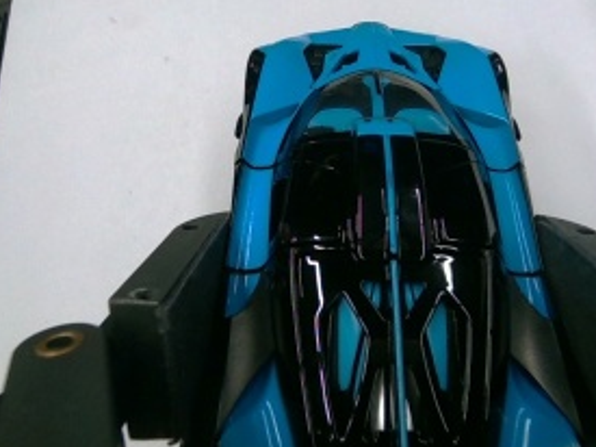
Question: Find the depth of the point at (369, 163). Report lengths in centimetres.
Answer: 9

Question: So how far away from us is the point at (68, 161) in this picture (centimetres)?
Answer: 17

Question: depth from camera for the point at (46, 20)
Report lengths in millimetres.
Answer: 205

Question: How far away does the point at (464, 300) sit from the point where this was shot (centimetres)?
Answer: 8

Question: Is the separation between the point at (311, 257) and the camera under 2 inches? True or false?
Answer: false

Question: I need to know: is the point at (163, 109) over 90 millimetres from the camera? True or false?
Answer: true

